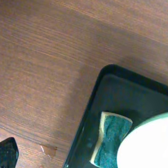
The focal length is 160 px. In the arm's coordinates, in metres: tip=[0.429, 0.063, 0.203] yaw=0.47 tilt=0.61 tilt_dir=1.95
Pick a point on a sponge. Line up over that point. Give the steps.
Sponge: pixel (110, 140)
Going straight down, the gripper lands at: (90, 122)
Offset right in the image ≈ 0.032 m
Offset up in the image ≈ -0.027 m
Image right, in the arm's axes = (cos(yaw), sin(yaw)) = (cos(0.47), sin(0.47)) = (0.892, 0.453)
Image up, in the arm's axes = (-sin(yaw), cos(yaw)) = (-0.453, 0.892)
Move = offset right × image right + offset up × image up = 0.032 × (0.892, 0.453) + (-0.027) × (-0.453, 0.892) = (0.041, -0.010) m
Goal = tip + move = (0.429, 0.063) + (0.041, -0.010) = (0.470, 0.053) m
Distance to move = √(0.041² + (-0.010)²) = 0.042 m
Lined up to begin with (within 0.02 m)? 0.042 ≥ 0.02, so no
